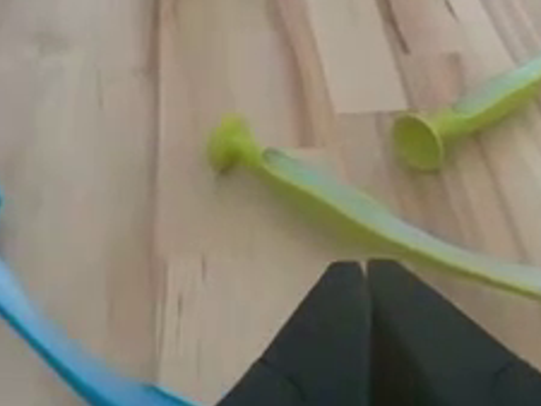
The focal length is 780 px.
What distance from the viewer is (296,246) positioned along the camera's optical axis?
0.351 meters

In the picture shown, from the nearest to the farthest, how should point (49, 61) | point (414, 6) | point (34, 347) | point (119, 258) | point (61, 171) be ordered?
point (34, 347)
point (119, 258)
point (61, 171)
point (49, 61)
point (414, 6)

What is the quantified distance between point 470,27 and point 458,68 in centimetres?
4.6

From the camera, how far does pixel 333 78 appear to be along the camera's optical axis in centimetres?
43.7

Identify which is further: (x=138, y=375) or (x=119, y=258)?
(x=119, y=258)

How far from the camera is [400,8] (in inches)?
19.31

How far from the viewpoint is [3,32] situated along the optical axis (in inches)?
18.43

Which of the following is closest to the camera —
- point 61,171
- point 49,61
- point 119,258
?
point 119,258

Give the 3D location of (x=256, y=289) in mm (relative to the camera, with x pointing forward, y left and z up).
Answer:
(334, 6, -36)

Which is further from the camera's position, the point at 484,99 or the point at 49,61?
the point at 49,61

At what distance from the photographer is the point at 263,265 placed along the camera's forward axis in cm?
34.4

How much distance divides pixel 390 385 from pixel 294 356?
0.015 m

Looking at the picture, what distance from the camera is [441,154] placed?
14.72 inches

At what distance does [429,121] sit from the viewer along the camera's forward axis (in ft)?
1.228

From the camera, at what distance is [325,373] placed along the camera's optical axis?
7.2 cm

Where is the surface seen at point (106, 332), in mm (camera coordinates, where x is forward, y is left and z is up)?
(319, 66, -52)

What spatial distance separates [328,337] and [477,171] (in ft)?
1.057

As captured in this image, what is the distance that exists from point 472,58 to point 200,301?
0.229 meters

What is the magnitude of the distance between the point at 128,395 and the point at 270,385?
0.220 m

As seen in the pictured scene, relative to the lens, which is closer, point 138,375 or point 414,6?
point 138,375

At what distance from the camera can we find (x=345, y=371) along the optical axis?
0.238 ft

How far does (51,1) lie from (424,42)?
0.774 ft

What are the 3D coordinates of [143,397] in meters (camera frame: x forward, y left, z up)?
(0.276, 0.044, -0.067)
